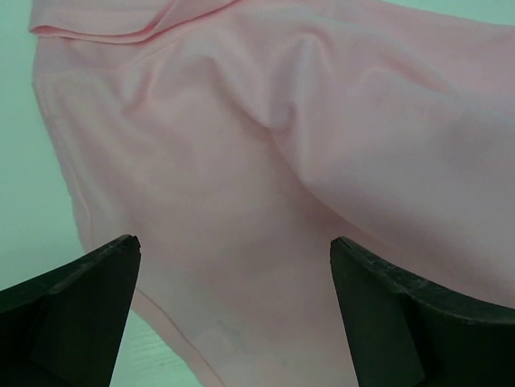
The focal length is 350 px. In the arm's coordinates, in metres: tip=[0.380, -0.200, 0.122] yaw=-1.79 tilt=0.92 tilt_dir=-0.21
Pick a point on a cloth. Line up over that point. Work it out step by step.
Cloth: at (238, 125)
Where the gripper would land: (243, 230)
Offset right in the image ≈ -0.003 m
Offset up in the image ≈ 0.074 m
Image right, in the arm's axes = (cos(yaw), sin(yaw)) = (cos(-1.79), sin(-1.79)) = (-0.217, -0.976)
Image up, in the arm's axes = (-sin(yaw), cos(yaw)) = (0.976, -0.217)
Move = offset right × image right + offset up × image up = -0.003 × (-0.217, -0.976) + 0.074 × (0.976, -0.217) = (0.073, -0.013) m
Goal = tip + move = (0.380, -0.200) + (0.073, -0.013) = (0.453, -0.213) m
Distance to move = √(0.073² + (-0.013)²) = 0.074 m
Lined up already (within 0.02 m)? 0.074 ≥ 0.02, so no
